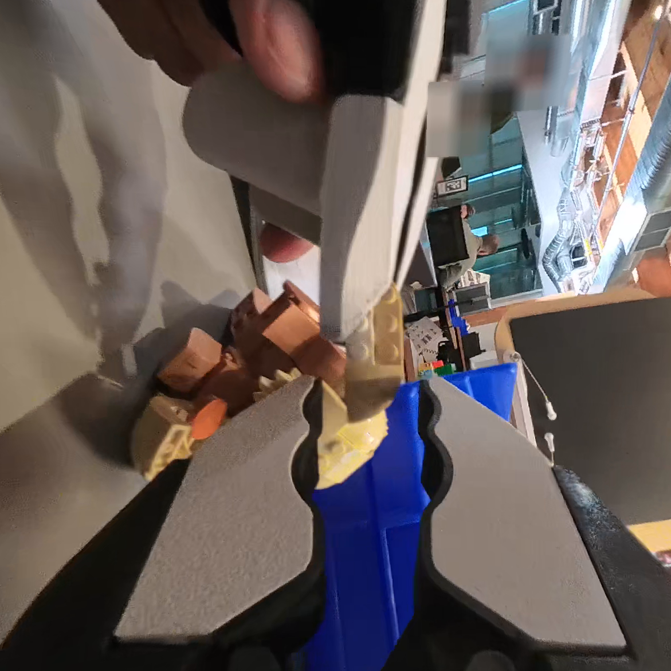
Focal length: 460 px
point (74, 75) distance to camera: 17.9 cm
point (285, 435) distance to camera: 10.0 cm
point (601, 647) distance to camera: 5.4 cm
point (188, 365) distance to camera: 16.2 cm
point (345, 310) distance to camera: 12.1 cm
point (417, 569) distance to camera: 7.1 cm
